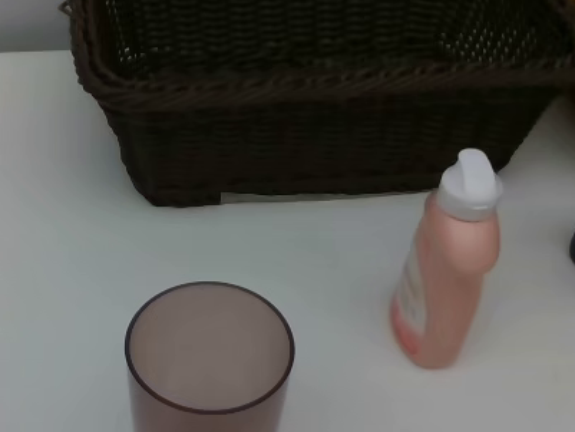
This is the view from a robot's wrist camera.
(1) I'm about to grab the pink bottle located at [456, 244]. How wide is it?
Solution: 3.9cm
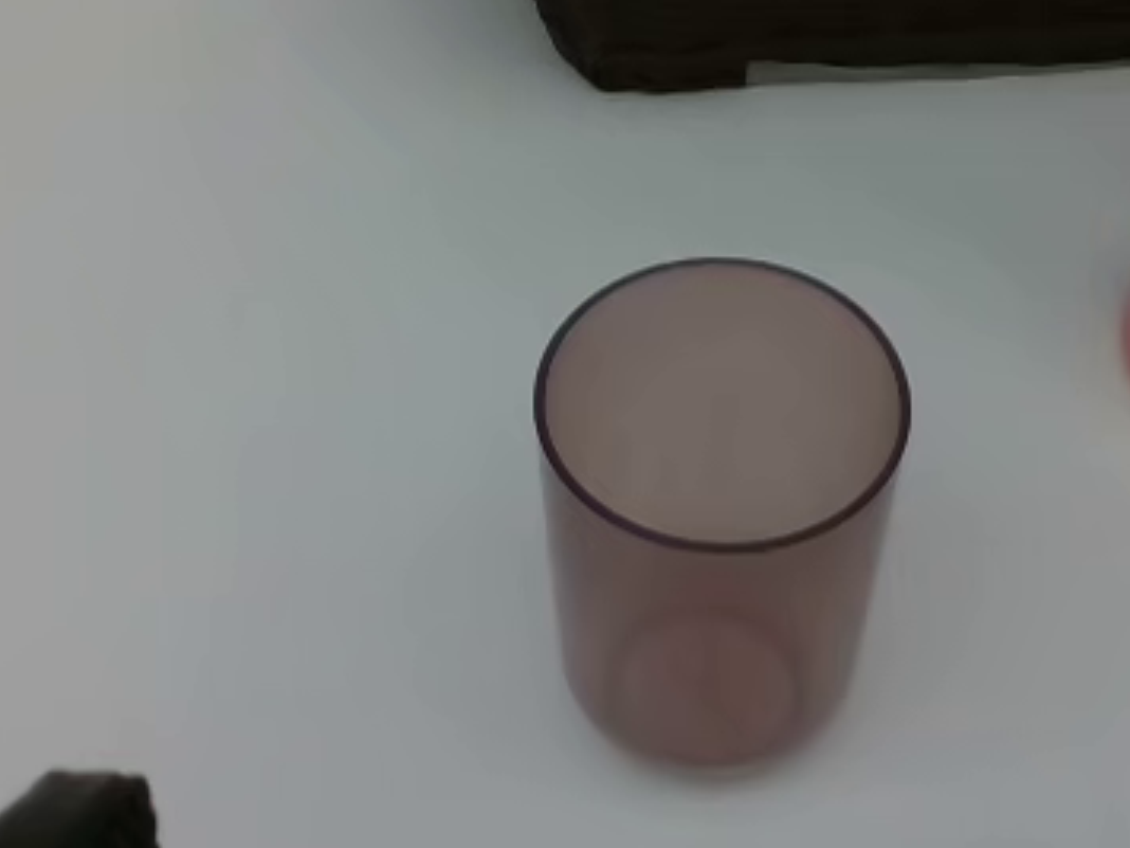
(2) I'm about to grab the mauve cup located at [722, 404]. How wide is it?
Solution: 6.2cm
